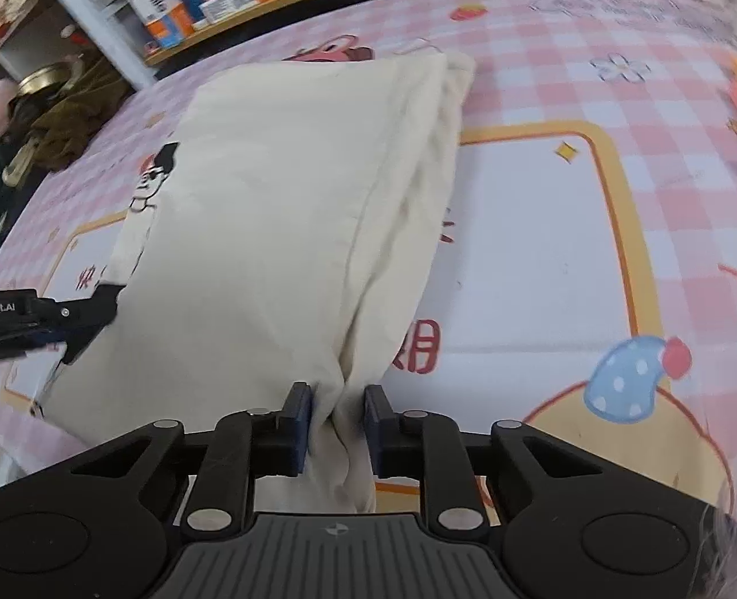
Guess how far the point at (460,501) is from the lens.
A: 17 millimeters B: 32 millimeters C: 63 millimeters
C
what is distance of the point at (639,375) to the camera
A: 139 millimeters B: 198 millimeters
A
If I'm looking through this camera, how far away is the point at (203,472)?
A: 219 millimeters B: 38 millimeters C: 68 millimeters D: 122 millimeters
C
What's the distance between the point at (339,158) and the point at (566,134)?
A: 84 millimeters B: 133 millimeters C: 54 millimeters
B
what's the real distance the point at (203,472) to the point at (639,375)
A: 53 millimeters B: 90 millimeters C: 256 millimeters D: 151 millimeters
D
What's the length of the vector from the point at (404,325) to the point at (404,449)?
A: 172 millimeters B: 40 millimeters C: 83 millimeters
C
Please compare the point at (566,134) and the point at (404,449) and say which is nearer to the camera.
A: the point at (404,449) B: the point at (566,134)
A
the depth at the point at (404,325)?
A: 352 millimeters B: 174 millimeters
B
